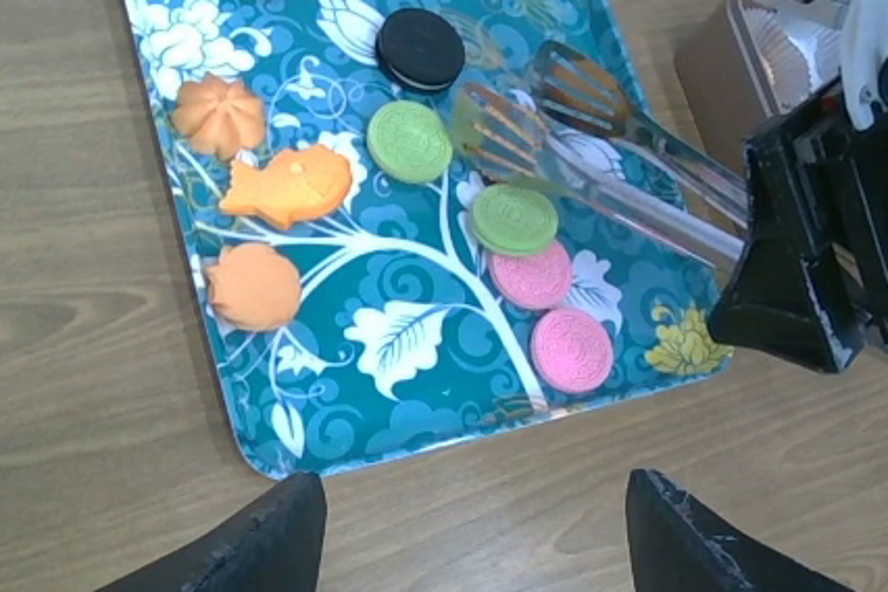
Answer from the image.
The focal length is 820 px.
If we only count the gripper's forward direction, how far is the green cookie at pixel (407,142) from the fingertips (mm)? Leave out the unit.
275
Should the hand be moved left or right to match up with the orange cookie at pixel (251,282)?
left
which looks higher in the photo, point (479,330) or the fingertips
point (479,330)
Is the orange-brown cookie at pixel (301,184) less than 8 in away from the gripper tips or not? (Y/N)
N
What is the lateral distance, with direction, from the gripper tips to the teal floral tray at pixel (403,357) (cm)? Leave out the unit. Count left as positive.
+3.4
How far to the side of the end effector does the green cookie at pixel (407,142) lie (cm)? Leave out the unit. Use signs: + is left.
+3.5
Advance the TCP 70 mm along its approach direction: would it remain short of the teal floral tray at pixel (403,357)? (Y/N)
Y
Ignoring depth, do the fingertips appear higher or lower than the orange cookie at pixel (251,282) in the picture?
lower
